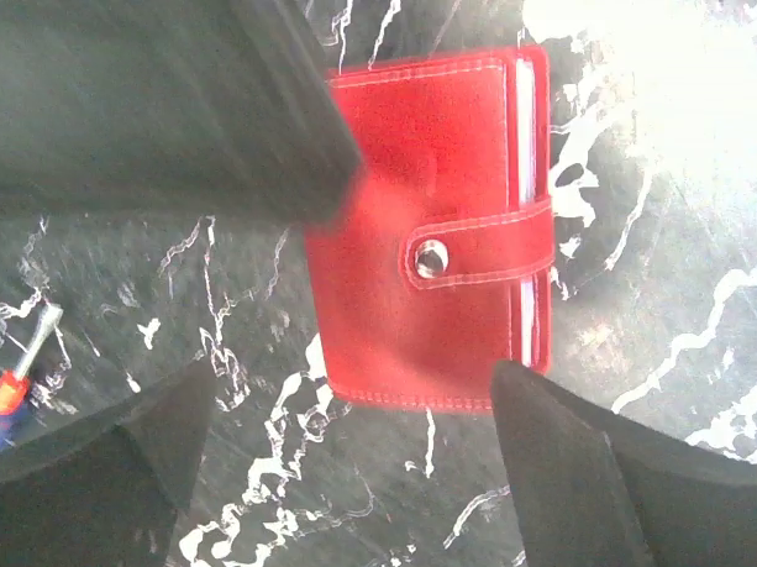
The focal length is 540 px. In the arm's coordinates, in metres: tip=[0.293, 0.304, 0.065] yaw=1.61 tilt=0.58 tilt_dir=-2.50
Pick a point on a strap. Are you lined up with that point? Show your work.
Strap: at (498, 246)
Spot straight below the gripper: (383, 300)
Offset right in the image ≈ 0.039 m
Offset up in the image ≈ 0.033 m
Image right, in the arm's axes = (cos(yaw), sin(yaw)) = (cos(1.61), sin(1.61)) = (-0.039, 0.999)
Image up, in the arm's axes = (-sin(yaw), cos(yaw)) = (-0.999, -0.039)
Move = offset right × image right + offset up × image up = 0.039 × (-0.039, 0.999) + 0.033 × (-0.999, -0.039) = (-0.034, 0.038) m
Target = tip + move = (0.293, 0.304) + (-0.034, 0.038) = (0.259, 0.342) m
Distance to move = √((-0.034)² + 0.038²) = 0.051 m
Lined up (within 0.02 m)? 0.051 ≥ 0.02, so no
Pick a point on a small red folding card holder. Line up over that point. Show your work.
Small red folding card holder: at (429, 262)
Spot straight below the gripper: (383, 300)
Offset right in the image ≈ 0.022 m
Offset up in the image ≈ 0.027 m
Image right, in the arm's axes = (cos(yaw), sin(yaw)) = (cos(1.61), sin(1.61)) = (-0.039, 0.999)
Image up, in the arm's axes = (-sin(yaw), cos(yaw)) = (-0.999, -0.039)
Move = offset right × image right + offset up × image up = 0.022 × (-0.039, 0.999) + 0.027 × (-0.999, -0.039) = (-0.028, 0.021) m
Target = tip + move = (0.293, 0.304) + (-0.028, 0.021) = (0.265, 0.325) m
Distance to move = √((-0.028)² + 0.021²) = 0.035 m
Lined up to begin with (within 0.02 m)? 0.035 ≥ 0.02, so no
